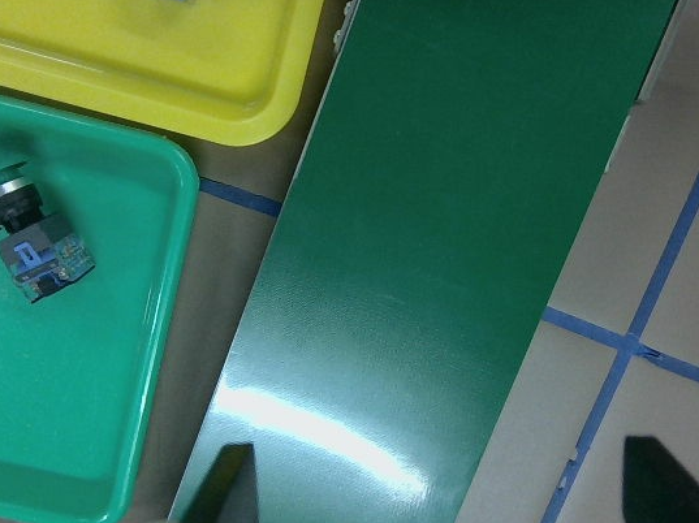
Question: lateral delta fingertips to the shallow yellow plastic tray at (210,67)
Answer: 12.0 centimetres to the left

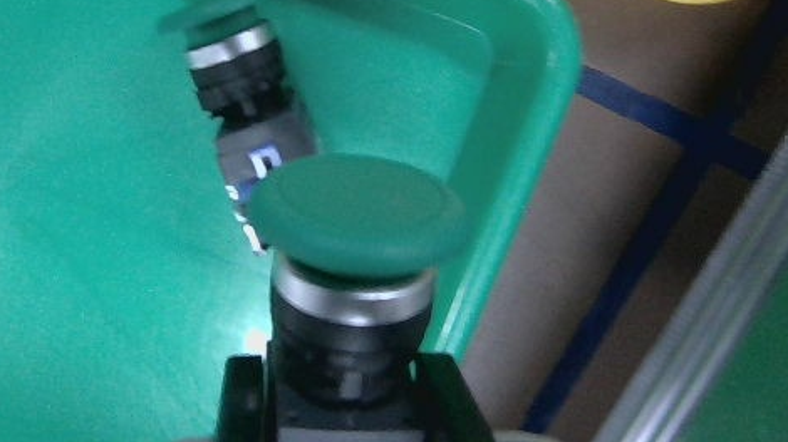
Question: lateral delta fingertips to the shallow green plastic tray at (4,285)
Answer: 11.3 centimetres to the left

